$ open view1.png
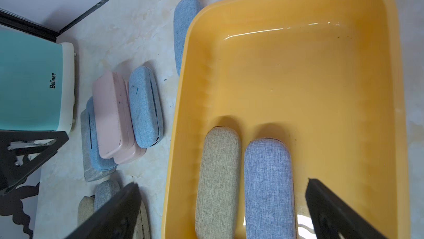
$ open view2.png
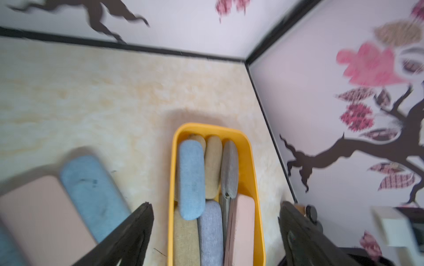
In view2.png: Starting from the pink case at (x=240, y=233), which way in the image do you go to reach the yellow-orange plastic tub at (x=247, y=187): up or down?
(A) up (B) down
(A)
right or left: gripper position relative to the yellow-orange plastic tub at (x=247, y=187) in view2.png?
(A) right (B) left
(B)
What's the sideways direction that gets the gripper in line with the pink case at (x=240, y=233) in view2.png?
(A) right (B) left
(A)
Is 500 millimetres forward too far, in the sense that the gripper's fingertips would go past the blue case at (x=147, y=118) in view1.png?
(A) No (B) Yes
(B)
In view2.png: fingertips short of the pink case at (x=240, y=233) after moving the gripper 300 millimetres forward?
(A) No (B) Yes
(A)
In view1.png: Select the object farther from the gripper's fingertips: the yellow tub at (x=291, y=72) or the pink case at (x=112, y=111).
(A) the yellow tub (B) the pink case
(B)
